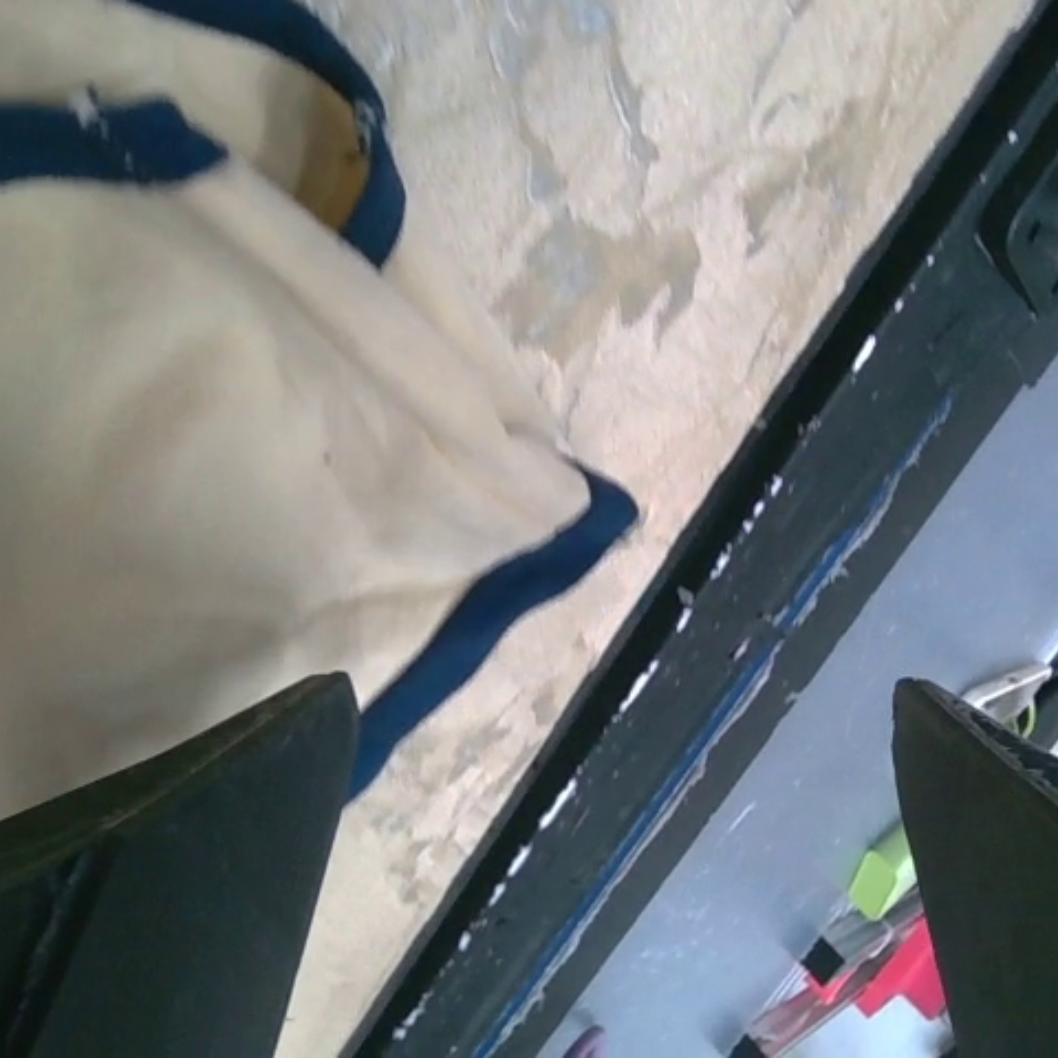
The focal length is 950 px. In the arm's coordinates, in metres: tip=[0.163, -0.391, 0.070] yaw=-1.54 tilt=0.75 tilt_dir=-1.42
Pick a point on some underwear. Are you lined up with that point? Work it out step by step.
Underwear: at (54, 488)
Where the gripper would land if lowered vertically: (509, 589)
Error right in the picture ~ -0.052 m
Error up in the picture ~ 0.038 m
Picture right, in the arm's axes = (cos(yaw), sin(yaw)) = (cos(-1.54), sin(-1.54)) = (0.031, -1.000)
Picture up, in the arm's axes = (-sin(yaw), cos(yaw)) = (1.000, 0.031)
Move = error right * picture right + error up * picture up = -0.052 * (0.031, -1.000) + 0.038 * (1.000, 0.031) = (0.036, 0.053) m
Goal = tip + move = (0.163, -0.391) + (0.036, 0.053) = (0.199, -0.338) m
Length of the move = sqrt(0.036**2 + 0.053**2) = 0.064 m
Lined up (within 0.02 m)? 0.064 >= 0.02, so no
